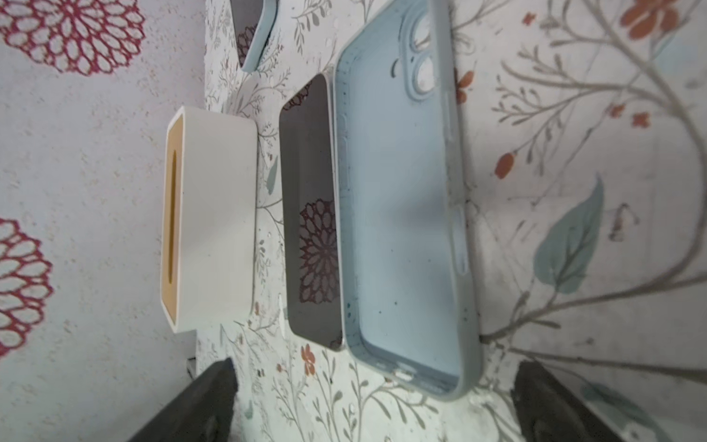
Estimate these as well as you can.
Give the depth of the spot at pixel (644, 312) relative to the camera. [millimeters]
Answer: Somewhere near 74 millimeters.
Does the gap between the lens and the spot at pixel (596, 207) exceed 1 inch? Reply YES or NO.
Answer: YES
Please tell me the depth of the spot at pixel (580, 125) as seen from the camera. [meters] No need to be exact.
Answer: 0.08 meters from the camera.
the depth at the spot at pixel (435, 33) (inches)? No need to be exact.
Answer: Around 5 inches.
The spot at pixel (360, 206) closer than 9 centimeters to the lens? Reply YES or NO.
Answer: NO
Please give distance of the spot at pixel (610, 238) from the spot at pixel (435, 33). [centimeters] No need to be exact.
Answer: About 9 centimeters apart.
